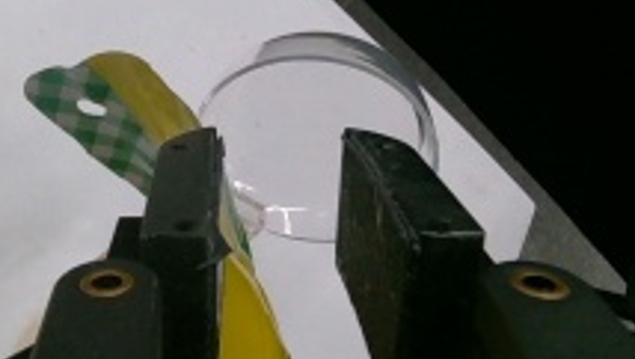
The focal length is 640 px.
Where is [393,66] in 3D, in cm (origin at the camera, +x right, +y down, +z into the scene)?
(2.2, -3.4, 19.8)

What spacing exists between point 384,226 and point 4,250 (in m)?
0.241

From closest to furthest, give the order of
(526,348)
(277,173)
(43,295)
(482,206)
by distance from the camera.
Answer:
(526,348) < (277,173) < (43,295) < (482,206)

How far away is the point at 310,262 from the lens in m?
0.382

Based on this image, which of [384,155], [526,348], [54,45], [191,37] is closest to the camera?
[526,348]

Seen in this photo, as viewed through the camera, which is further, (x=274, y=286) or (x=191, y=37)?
(x=191, y=37)

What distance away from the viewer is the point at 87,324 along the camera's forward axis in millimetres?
64

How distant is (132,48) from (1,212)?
0.132 meters

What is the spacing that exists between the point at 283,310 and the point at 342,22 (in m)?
0.240

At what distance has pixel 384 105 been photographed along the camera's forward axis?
0.199 meters

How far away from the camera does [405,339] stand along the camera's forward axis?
8.5cm

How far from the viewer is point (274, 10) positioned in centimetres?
45.5

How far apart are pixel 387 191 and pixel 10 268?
239mm

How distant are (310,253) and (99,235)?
130mm

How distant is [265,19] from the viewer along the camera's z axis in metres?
0.446

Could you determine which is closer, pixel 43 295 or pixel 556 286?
pixel 556 286

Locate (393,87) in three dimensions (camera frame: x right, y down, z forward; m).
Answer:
(0.021, -0.027, 0.194)

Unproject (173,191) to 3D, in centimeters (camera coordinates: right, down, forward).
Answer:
(-2.0, 0.2, 8.9)

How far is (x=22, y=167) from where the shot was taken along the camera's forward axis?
0.297m

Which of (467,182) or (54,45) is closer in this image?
(54,45)

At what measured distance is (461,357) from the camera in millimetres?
86

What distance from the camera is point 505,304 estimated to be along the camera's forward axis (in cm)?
7.4
